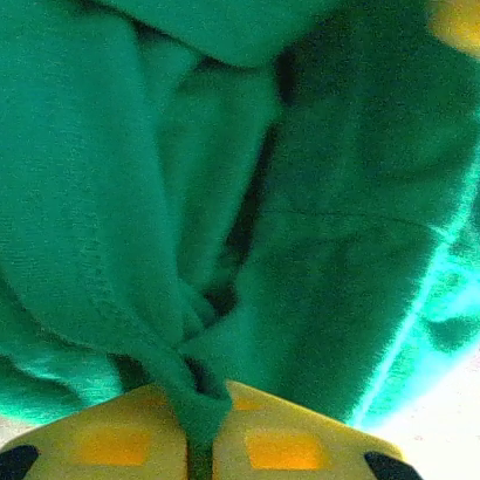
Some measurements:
Tool frame: the t-shirt located at (55, 191)'s up/down offset from the tool axis?
1. up by 1.4 inches
2. down by 1.4 inches
Answer: 1. up by 1.4 inches
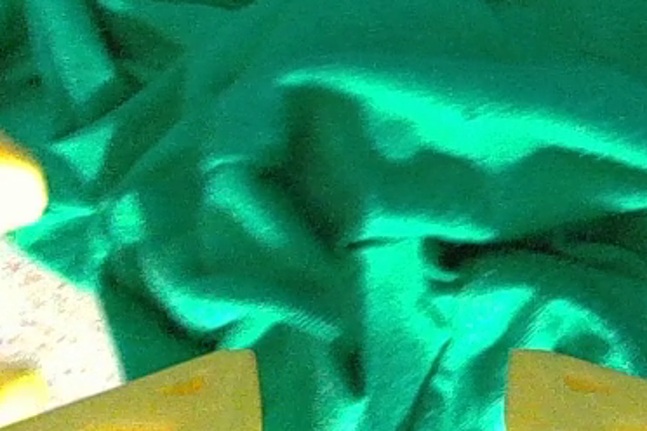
Tool frame: the t-shirt located at (473, 108)'s up/down offset from the tool axis?
Answer: Up by 0.8 inches
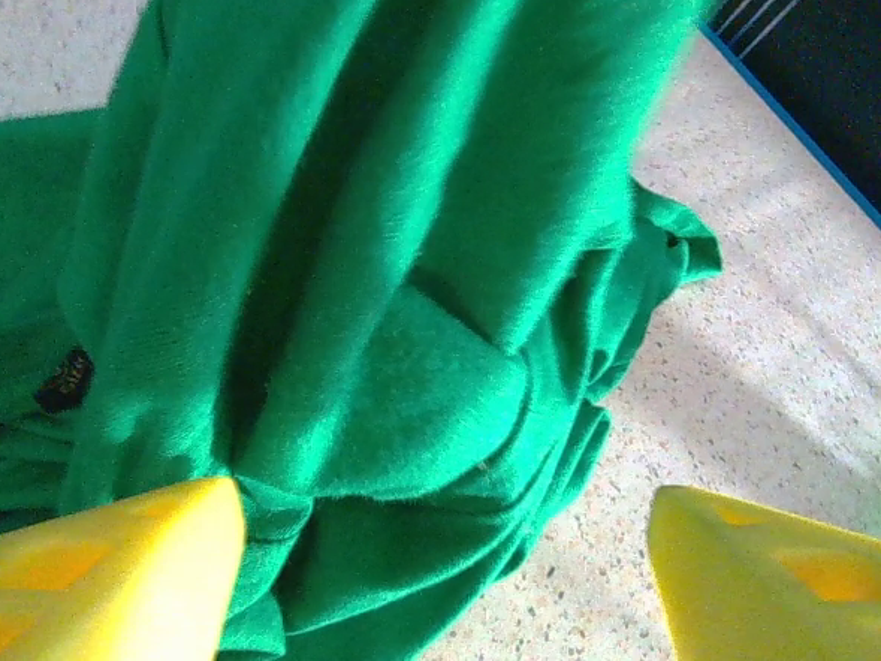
Tool frame: the rumpled t-shirt located at (374, 241)'s up/down offset from the tool axis?
1. up by 1.7 inches
2. down by 1.7 inches
Answer: 1. up by 1.7 inches
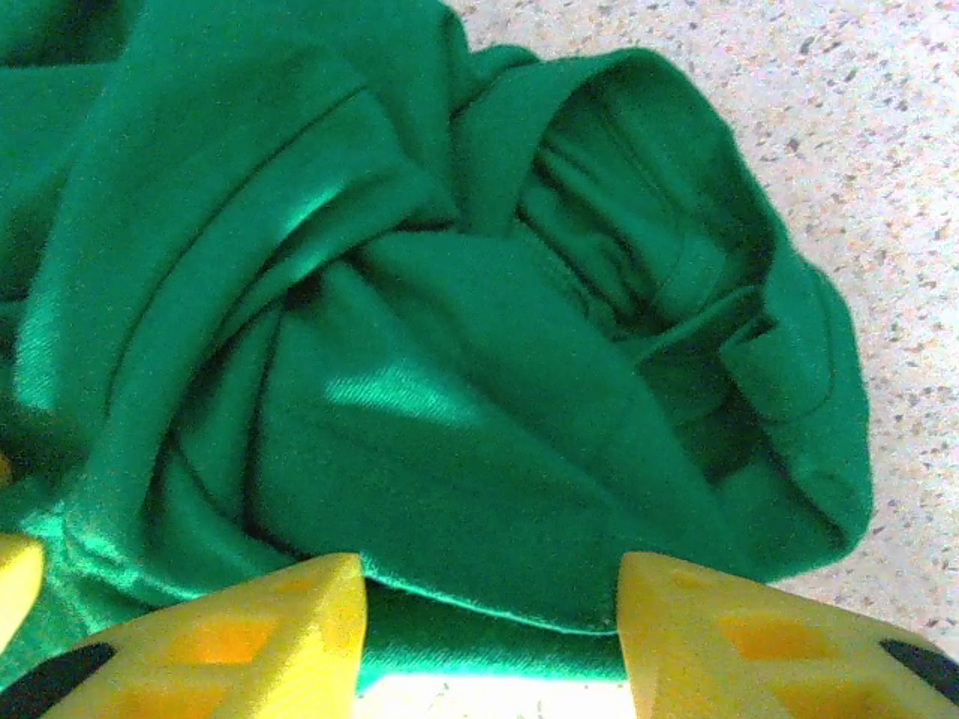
Tool frame: the t-shirt located at (451, 376)'s up/down offset from the tool axis?
1. up by 1.1 inches
2. down by 1.1 inches
Answer: 1. up by 1.1 inches
